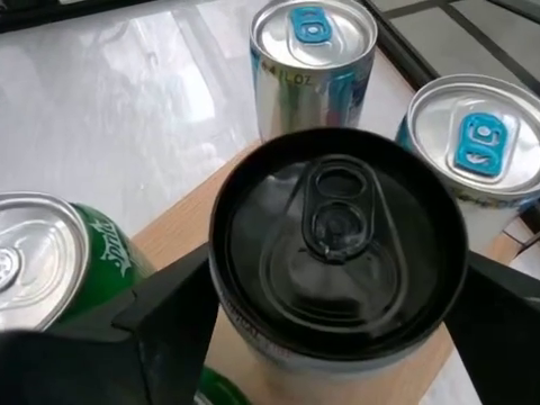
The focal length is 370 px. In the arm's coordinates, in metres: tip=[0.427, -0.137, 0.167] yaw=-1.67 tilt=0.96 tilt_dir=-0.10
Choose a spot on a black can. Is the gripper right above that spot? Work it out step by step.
Black can: pixel (339, 242)
Going straight down, the gripper lands at: (327, 264)
Gap right in the picture ≈ 0.000 m
Gap up in the picture ≈ -0.005 m (as if seen from straight overhead; perspective puts the point's pixel above the landing spot)
Picture right, in the arm's axes = (cos(yaw), sin(yaw)) = (cos(-1.67), sin(-1.67)) = (-0.099, -0.995)
Picture up, in the arm's axes = (-sin(yaw), cos(yaw)) = (0.995, -0.099)
Move = gap right × picture right + gap up × picture up = 0.000 × (-0.099, -0.995) + (-0.005) × (0.995, -0.099) = (-0.005, 0.000) m
New position = tip + move = (0.427, -0.137) + (-0.005, 0.000) = (0.422, -0.137) m
Distance to move = √((-0.005)² + 0.000²) = 0.005 m
Lined up (within 0.02 m)? 0.005 < 0.02, so yes
